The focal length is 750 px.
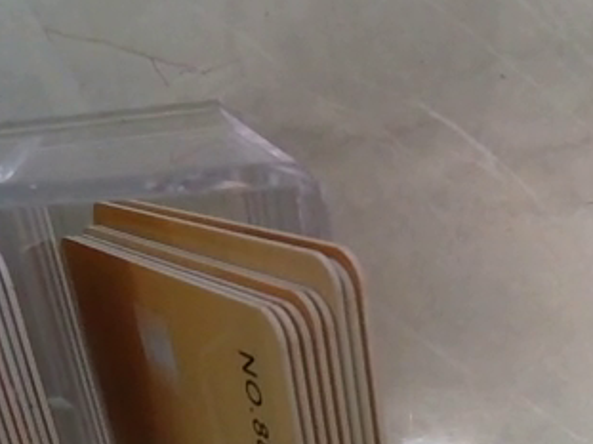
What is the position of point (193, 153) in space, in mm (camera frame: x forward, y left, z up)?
(133, 17, 11)

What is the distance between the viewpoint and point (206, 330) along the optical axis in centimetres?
7.8

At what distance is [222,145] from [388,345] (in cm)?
4.7

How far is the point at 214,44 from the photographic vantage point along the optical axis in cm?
13.1

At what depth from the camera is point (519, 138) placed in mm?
127

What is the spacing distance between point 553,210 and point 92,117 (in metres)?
0.081

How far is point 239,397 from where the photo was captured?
0.250 ft

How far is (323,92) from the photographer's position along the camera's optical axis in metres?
0.130

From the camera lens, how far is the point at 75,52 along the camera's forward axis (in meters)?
0.134

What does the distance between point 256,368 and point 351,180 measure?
0.216 feet

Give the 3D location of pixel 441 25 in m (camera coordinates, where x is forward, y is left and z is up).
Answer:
(0.124, -0.024, 0.032)

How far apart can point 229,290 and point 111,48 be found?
73 millimetres

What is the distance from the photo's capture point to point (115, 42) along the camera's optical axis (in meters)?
0.133

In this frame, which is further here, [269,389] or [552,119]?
[552,119]

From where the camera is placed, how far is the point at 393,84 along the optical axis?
12.8cm

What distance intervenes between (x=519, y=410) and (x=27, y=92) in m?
0.105

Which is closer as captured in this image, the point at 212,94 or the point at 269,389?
the point at 269,389

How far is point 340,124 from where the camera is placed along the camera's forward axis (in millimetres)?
131

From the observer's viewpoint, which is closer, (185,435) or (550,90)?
(185,435)

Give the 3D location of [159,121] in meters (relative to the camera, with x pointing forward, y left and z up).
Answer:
(0.135, 0.023, 0.017)
